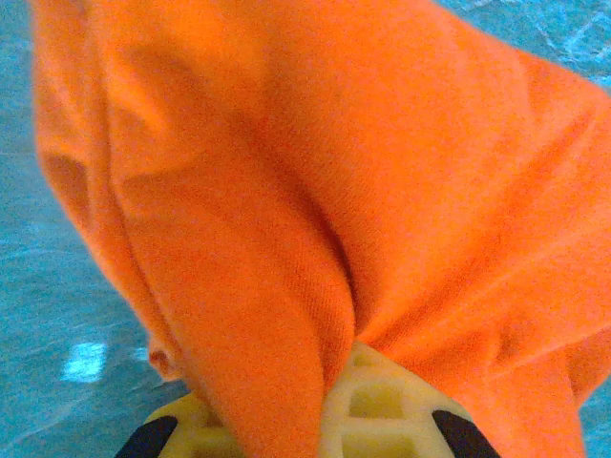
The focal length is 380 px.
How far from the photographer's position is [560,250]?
5.33 inches

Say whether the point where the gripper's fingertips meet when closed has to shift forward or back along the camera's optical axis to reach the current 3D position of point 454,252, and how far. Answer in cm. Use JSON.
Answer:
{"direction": "forward", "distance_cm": 2.8}

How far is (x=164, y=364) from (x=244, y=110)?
0.267 ft

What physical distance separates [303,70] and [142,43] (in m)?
0.041

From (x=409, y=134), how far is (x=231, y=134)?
5.1cm

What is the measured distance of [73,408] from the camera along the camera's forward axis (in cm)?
11.6

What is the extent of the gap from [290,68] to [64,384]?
115 millimetres

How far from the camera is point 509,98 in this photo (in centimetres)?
12.0

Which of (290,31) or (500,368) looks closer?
(290,31)

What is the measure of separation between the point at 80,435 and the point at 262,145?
4.27 inches

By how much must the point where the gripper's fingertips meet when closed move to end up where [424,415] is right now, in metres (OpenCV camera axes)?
(0.019, -0.004, -0.032)

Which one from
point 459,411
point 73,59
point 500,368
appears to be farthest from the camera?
point 500,368

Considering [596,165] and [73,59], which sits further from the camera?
[596,165]

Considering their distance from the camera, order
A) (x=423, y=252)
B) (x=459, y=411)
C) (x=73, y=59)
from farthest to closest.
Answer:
(x=423, y=252)
(x=73, y=59)
(x=459, y=411)

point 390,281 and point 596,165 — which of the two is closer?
point 390,281

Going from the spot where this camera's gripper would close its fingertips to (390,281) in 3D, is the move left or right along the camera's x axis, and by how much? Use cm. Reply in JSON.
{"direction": "right", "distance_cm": 2.5}

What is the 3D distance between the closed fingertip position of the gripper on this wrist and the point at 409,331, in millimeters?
41

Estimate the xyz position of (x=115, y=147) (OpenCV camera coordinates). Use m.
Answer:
(-0.048, -0.022, 0.097)

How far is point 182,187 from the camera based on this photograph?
0.334 ft

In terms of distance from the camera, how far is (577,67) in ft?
0.415

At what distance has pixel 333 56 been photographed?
0.330 ft

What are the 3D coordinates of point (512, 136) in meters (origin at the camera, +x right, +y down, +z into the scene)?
(0.069, -0.030, 0.122)

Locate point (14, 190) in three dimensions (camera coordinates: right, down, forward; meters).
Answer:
(-0.075, -0.010, 0.098)

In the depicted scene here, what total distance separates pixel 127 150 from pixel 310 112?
1.96 inches

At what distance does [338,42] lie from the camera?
100 mm

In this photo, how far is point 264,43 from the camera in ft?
0.325

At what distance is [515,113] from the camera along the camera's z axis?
0.397 feet
